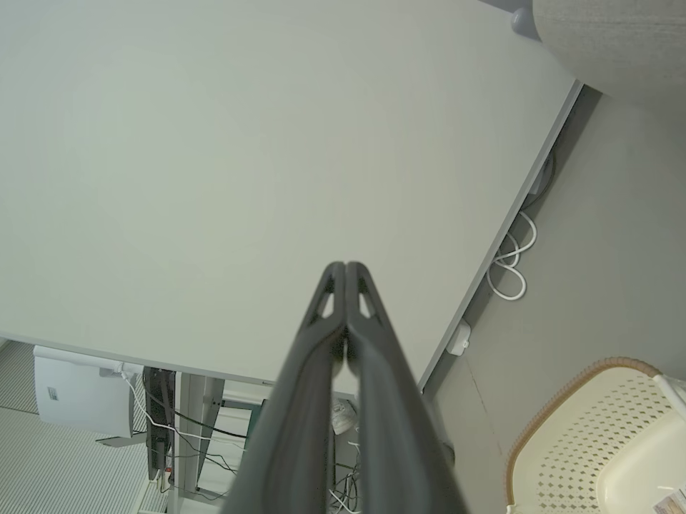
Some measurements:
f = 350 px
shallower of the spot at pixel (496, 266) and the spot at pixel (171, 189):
the spot at pixel (171, 189)
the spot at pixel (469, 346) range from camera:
0.94 m
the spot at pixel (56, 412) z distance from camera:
1.19 m
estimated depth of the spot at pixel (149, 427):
1.29 m
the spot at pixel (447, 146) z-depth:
0.68 m
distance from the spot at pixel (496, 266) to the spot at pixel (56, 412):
1.51 m
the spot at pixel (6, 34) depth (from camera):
0.55 m
